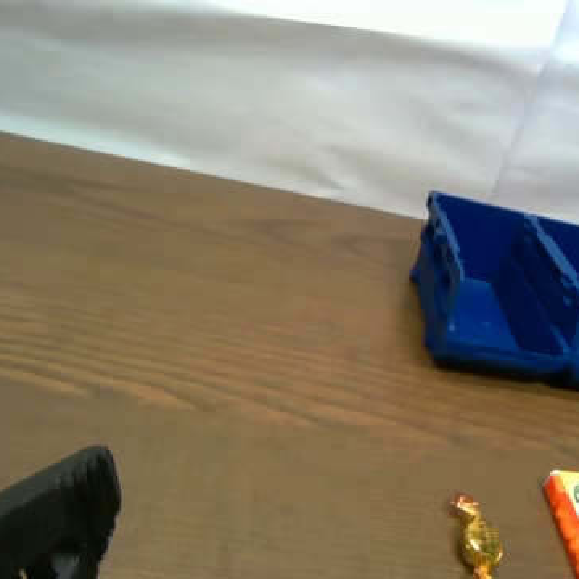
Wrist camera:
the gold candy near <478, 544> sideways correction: right 54 millimeters
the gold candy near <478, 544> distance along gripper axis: 114 millimeters
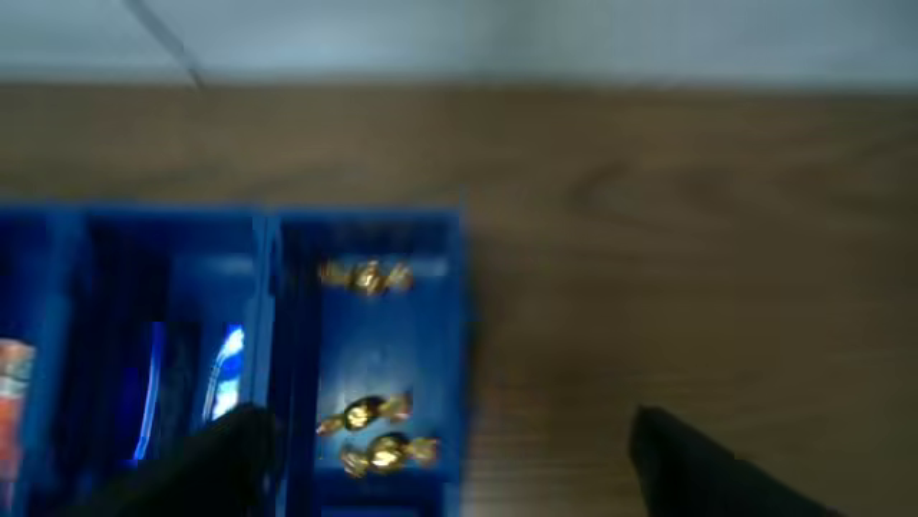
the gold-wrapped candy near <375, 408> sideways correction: left 54 millimeters
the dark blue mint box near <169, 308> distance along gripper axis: 173 millimeters
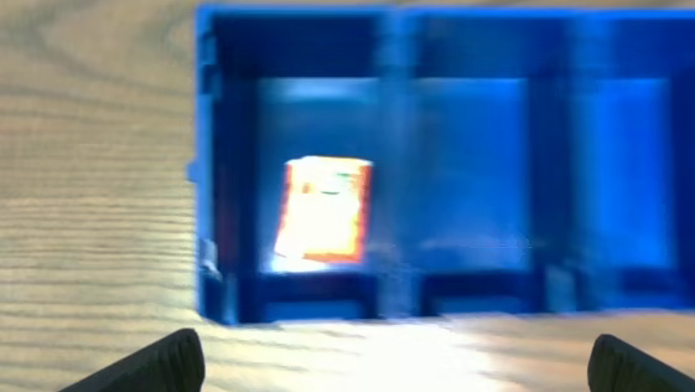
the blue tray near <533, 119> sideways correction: right 85 millimeters
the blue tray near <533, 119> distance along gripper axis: 205 millimeters
